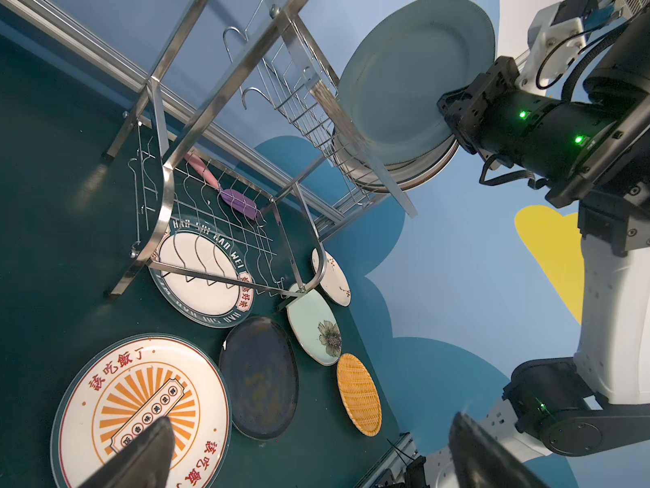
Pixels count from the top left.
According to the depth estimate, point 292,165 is 31.7 inches from the camera.
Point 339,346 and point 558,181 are 21.1 inches apart.
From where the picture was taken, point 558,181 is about 9.4 inches away.
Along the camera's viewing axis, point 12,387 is 8.3 inches out.
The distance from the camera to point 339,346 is 26.2 inches.
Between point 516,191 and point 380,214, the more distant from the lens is point 380,214.
